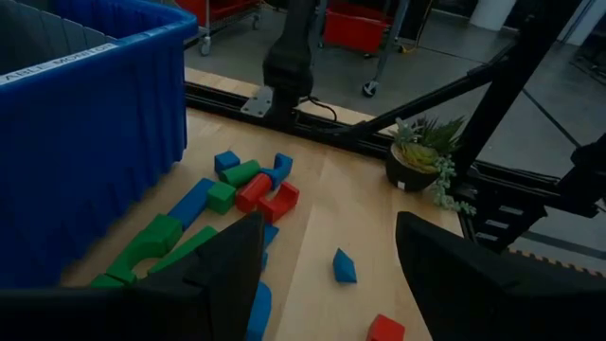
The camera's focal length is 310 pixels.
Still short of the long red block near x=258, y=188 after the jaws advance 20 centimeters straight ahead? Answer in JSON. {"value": true}
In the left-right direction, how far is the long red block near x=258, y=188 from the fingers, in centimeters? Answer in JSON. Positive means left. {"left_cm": 8.0}
